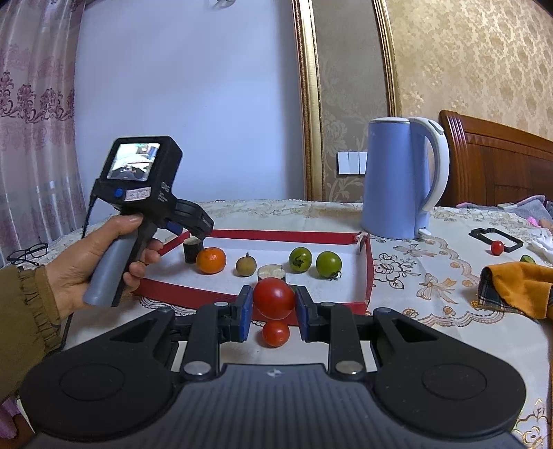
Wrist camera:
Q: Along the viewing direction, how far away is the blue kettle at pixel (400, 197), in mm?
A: It's roughly 434mm from the lens.
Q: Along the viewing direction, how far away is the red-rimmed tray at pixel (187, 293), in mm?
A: It's roughly 280mm from the lens.
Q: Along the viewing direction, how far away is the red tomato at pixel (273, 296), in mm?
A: It's roughly 135mm from the lens.
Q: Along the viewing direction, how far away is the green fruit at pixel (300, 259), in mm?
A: It's roughly 348mm from the lens.
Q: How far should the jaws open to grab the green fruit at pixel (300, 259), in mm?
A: Maybe 32mm.
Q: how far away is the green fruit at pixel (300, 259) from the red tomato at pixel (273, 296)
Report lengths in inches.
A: Around 8.5in.
